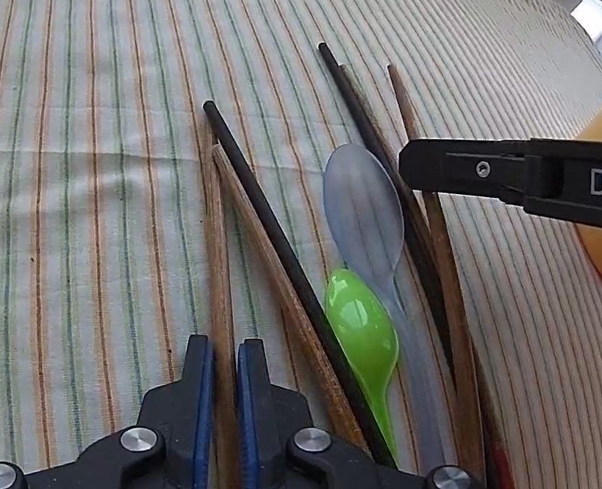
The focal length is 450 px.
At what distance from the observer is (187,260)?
0.133m

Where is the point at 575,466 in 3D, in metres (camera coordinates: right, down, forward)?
(0.132, 0.100, 0.163)

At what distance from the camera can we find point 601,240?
0.215 m

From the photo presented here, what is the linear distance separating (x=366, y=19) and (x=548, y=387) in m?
0.209

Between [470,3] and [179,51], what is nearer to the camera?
[179,51]

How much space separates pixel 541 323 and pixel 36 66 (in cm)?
23.8

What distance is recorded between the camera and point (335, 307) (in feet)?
0.468

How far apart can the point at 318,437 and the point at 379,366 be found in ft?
0.198

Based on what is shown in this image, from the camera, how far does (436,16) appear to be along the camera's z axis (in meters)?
0.271

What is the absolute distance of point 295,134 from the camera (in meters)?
0.172

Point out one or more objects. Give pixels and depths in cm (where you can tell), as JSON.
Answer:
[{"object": "clear spoon", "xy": [362, 206]}, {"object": "green spoon", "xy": [362, 332], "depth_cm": 14.0}]

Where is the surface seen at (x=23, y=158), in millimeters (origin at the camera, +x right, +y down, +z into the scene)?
(-88, -28, 124)

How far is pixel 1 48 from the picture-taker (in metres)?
0.136

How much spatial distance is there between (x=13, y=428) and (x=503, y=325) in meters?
0.179

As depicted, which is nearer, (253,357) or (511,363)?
(253,357)

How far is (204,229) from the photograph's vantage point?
14.0 cm

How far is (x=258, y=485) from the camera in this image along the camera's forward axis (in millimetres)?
71

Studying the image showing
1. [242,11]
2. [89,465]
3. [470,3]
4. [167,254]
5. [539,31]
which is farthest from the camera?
[539,31]
